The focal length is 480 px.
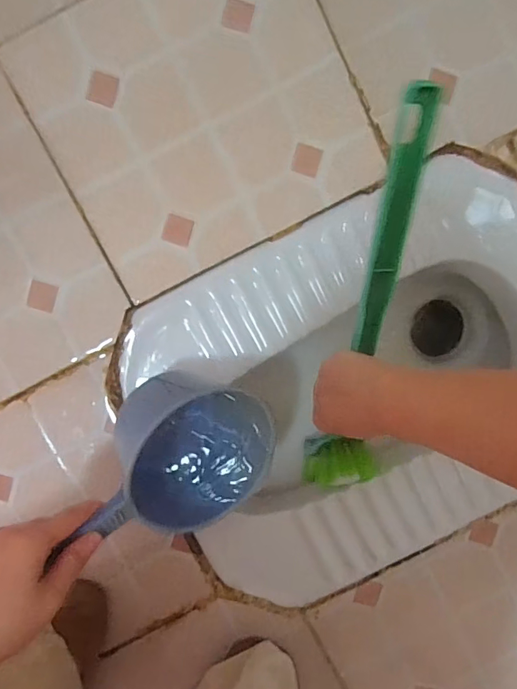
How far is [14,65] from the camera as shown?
1.642 ft

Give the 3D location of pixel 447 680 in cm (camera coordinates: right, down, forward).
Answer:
(22.4, 39.8, 52.9)

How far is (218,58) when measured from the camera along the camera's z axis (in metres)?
0.502

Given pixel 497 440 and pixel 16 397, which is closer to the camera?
pixel 497 440

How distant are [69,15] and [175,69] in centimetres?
11.0

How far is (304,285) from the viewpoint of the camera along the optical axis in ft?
1.689

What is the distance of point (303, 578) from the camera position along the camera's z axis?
527mm

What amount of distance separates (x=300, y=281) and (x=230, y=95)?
0.191m

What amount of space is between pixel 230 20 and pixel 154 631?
25.26 inches

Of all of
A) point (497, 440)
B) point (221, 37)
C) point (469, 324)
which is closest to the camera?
point (497, 440)

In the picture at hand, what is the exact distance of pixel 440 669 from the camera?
0.529 metres

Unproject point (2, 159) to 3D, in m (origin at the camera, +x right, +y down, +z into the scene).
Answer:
(-0.255, -0.181, 0.504)

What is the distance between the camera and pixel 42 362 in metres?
0.509

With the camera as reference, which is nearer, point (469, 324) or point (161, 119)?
point (161, 119)

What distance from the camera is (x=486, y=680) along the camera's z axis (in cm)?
53.1

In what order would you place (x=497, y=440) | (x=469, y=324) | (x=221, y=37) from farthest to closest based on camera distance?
(x=469, y=324)
(x=221, y=37)
(x=497, y=440)

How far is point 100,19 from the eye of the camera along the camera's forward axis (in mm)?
499

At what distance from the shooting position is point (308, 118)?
50.7 cm

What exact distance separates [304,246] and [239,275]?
0.074 metres

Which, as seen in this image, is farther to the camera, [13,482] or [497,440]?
[13,482]

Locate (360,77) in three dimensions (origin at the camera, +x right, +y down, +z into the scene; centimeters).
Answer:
(10.2, -26.3, 51.3)

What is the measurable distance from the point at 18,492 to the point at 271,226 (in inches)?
15.51

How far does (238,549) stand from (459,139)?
500mm
